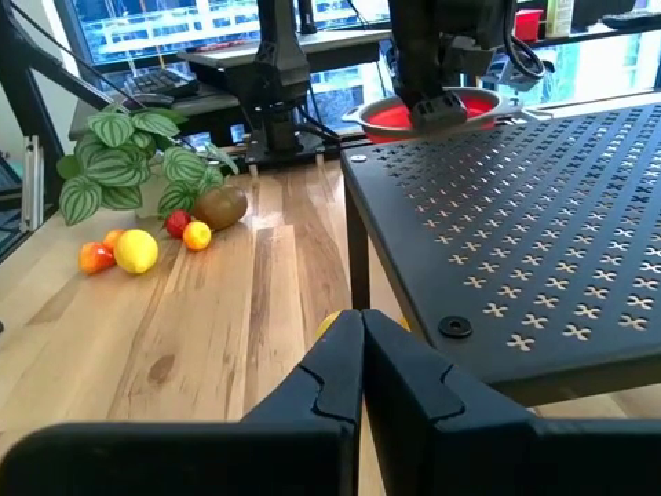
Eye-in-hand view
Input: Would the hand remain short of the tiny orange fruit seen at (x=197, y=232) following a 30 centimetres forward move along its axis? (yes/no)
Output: yes
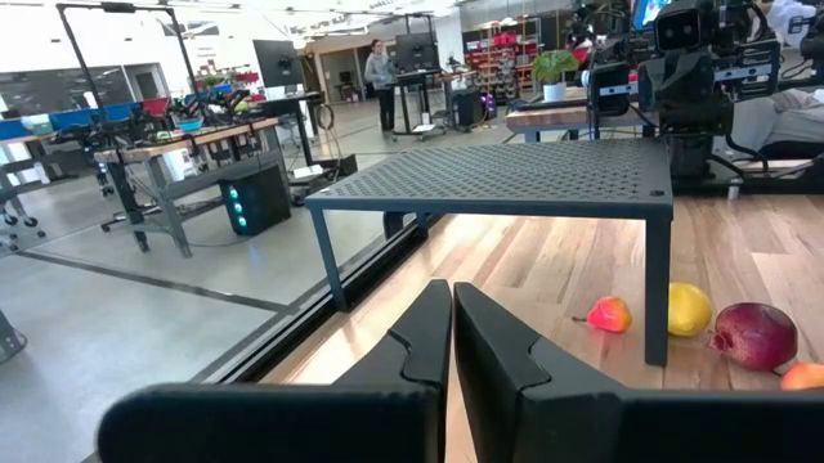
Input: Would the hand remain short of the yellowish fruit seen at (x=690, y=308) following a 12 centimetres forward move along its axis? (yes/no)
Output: yes
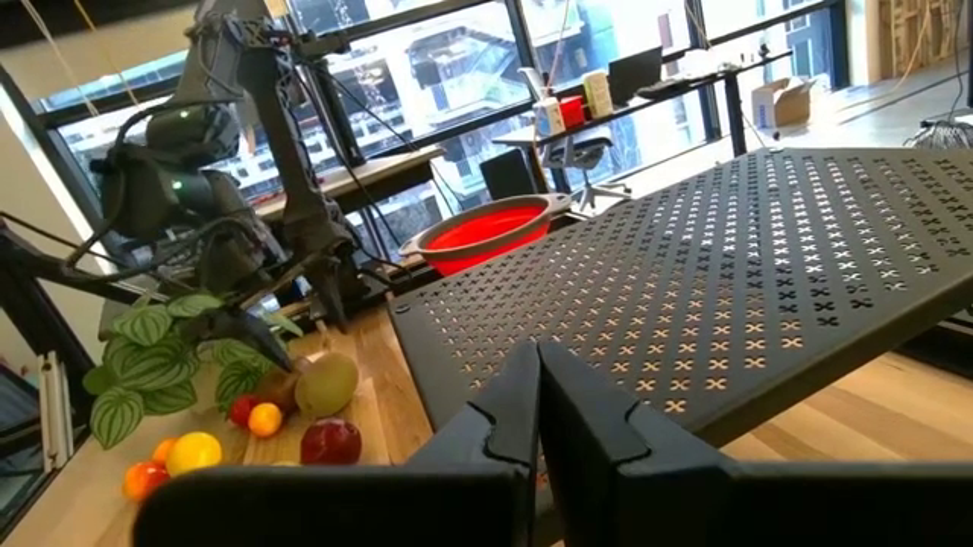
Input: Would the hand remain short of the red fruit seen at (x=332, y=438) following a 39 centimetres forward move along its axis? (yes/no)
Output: no
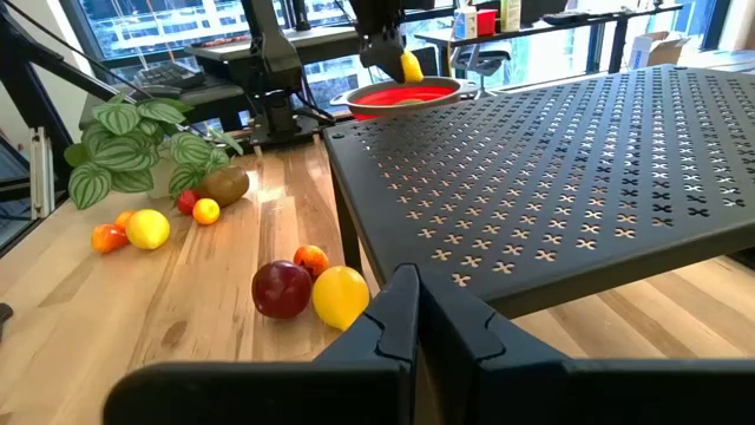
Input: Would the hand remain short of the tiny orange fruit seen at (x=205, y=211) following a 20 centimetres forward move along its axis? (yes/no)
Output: yes
